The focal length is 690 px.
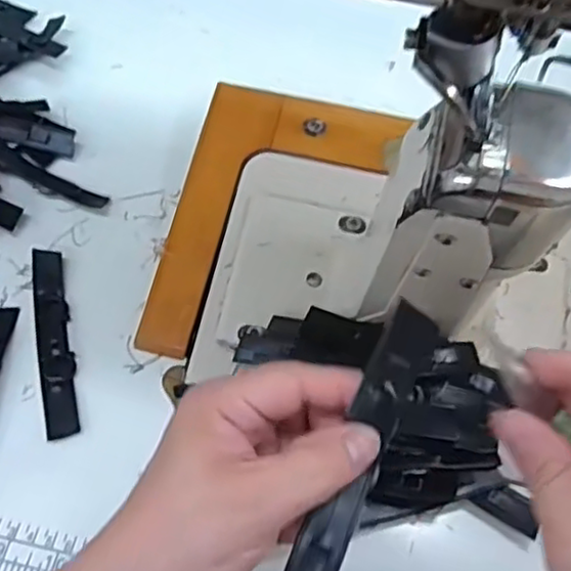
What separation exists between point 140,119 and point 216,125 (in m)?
0.071

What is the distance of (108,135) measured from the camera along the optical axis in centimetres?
49.3

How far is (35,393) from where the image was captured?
381mm

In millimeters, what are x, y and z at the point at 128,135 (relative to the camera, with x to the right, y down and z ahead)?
(-114, -108, 494)

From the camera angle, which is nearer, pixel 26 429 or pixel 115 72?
pixel 26 429

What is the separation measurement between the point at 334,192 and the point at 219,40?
0.198m

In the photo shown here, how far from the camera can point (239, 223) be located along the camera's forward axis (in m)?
0.434

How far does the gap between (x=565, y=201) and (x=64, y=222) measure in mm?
312

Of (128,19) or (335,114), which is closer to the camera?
(335,114)

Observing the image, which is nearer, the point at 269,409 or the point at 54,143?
the point at 269,409

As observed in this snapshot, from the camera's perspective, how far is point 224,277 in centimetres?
41.8

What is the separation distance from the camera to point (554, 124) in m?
0.257

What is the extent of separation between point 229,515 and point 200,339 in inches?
7.20

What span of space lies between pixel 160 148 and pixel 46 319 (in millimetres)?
154

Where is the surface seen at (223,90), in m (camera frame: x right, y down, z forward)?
(-0.044, -0.136, 0.480)

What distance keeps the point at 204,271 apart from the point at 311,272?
6.7 centimetres

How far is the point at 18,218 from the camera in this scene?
0.439m

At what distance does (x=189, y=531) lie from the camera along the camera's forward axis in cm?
22.8

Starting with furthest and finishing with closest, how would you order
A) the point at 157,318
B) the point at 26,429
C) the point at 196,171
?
the point at 196,171, the point at 157,318, the point at 26,429

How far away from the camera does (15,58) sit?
1.693 feet

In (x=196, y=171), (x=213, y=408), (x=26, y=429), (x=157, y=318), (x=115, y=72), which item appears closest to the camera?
(x=213, y=408)

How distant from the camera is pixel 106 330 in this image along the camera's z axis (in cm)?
40.7

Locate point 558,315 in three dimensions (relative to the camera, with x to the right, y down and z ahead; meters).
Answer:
(0.163, 0.018, 0.413)
